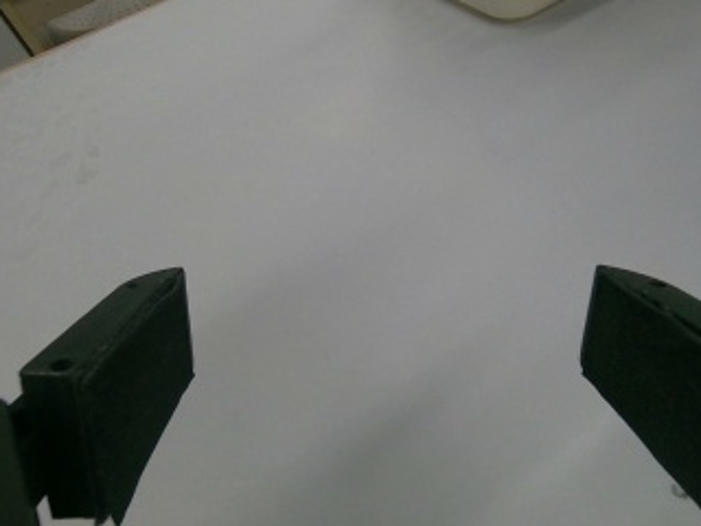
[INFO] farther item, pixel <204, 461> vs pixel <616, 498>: pixel <204, 461>
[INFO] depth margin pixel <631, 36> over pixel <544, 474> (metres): 0.12
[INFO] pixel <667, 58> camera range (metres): 0.25
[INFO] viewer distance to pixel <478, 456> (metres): 0.15
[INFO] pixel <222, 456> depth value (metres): 0.16
